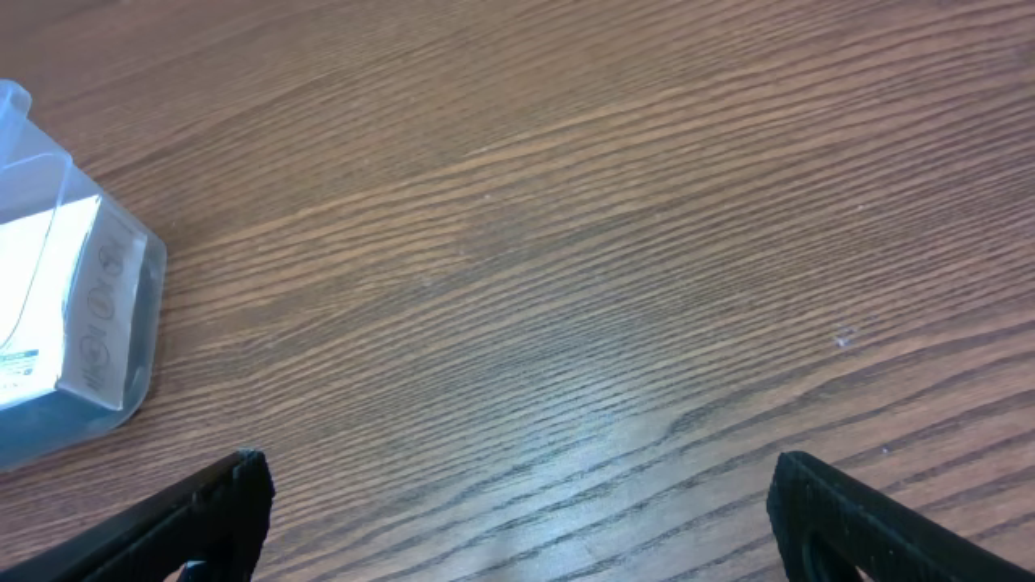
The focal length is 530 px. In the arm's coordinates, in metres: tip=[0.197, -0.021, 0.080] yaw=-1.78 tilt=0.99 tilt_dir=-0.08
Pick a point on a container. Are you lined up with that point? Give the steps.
Container: pixel (81, 253)
Spot straight below the gripper: (564, 539)
Offset right in the picture: about -0.206 m
Offset up in the picture: about 0.112 m
Picture right, in the arm's axes = (cos(yaw), sin(yaw)) = (cos(-1.78), sin(-1.78)) = (-0.208, -0.978)
Picture up, in the arm's axes = (-sin(yaw), cos(yaw)) = (0.978, -0.208)
Move = offset right * picture right + offset up * picture up = -0.206 * (-0.208, -0.978) + 0.112 * (0.978, -0.208) = (0.152, 0.178) m
Target = tip + move = (0.197, -0.021) + (0.152, 0.178) = (0.349, 0.157) m
Distance to move = sqrt(0.152^2 + 0.178^2) = 0.234 m
Lined up (within 0.02 m)? 0.234 >= 0.02, so no
